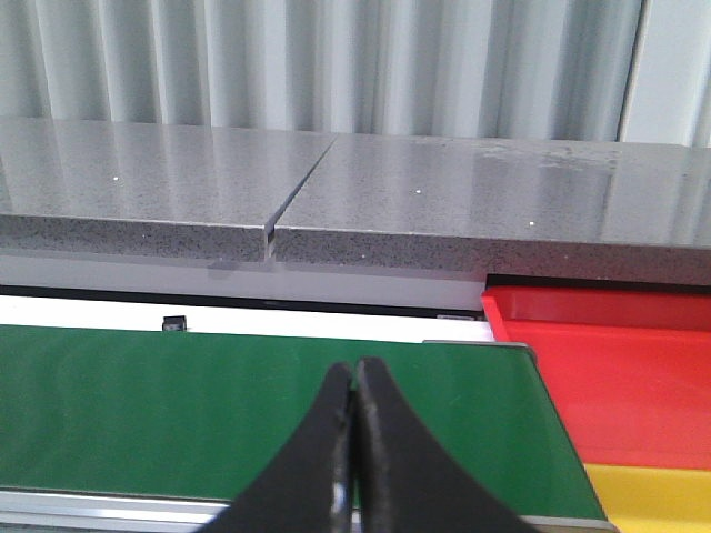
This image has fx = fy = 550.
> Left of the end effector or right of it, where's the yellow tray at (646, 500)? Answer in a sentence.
The side of the gripper that the yellow tray at (646, 500) is on is the right.
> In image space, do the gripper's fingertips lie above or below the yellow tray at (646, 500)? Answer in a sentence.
In the shot, the gripper's fingertips are above the yellow tray at (646, 500).
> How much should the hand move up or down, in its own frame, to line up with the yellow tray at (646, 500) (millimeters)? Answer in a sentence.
In the end effector's frame, the vertical correction needed to align with the yellow tray at (646, 500) is 185 millimeters down.
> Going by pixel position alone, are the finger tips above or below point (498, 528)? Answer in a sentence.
In the photo, the finger tips are above point (498, 528).
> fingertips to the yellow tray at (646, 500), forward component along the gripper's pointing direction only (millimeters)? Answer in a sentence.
The axial distance from the jaws to the yellow tray at (646, 500) is 163 millimeters.
